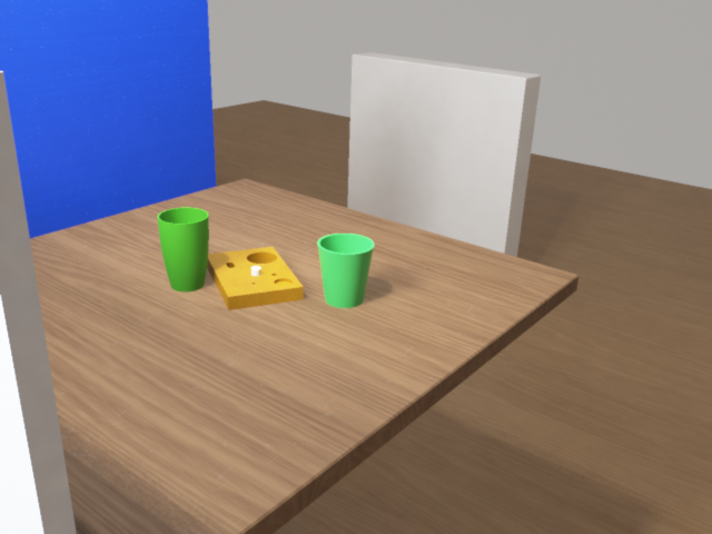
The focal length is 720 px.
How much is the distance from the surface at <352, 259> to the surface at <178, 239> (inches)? 9.6
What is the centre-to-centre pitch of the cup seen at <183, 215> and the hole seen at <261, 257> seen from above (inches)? 4.7
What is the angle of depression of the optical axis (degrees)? 23
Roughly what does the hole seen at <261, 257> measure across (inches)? 1.8
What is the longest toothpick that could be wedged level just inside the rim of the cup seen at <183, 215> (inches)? 2.6
